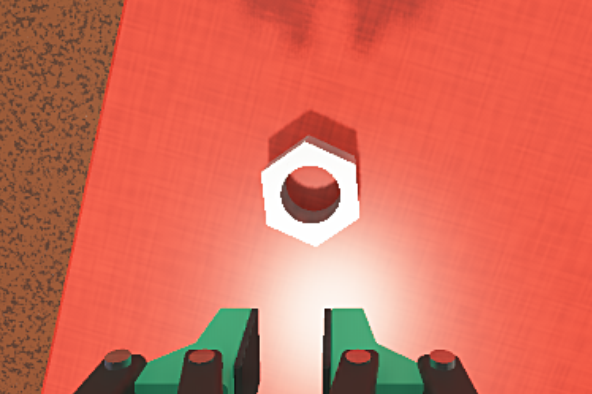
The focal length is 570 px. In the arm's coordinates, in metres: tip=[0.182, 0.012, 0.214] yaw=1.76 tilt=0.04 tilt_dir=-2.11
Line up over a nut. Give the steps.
Nut: at (298, 215)
Going straight down, the gripper lands at: (321, 201)
Error right in the image ~ -0.010 m
Error up in the image ~ -0.002 m
Image right, in the arm's axes = (cos(yaw), sin(yaw)) = (cos(1.76), sin(1.76)) = (-0.188, 0.982)
Image up, in the arm's axes = (-sin(yaw), cos(yaw)) = (-0.982, -0.188)
Move = error right * image right + error up * image up = -0.010 * (-0.188, 0.982) + (-0.002) * (-0.982, -0.188) = (0.004, -0.009) m
Goal = tip + move = (0.182, 0.012) + (0.004, -0.009) = (0.186, 0.003) m
Length of the move = sqrt(0.004**2 + (-0.009)**2) = 0.010 m
Lined up to begin with (within 0.02 m)? 0.010 < 0.02, so yes
